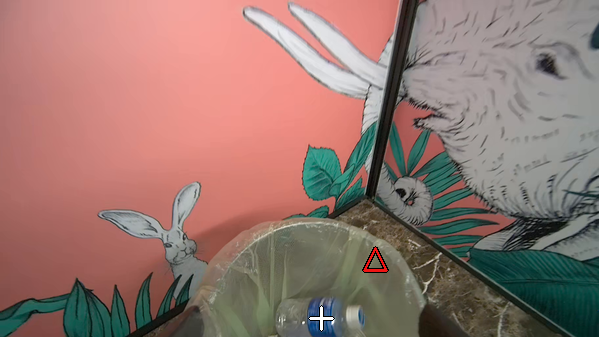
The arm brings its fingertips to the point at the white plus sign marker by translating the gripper 2.3 cm right, 25.8 cm down and 18.0 cm forward.
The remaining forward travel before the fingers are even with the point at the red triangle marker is 18.8 cm.
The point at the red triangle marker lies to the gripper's right.
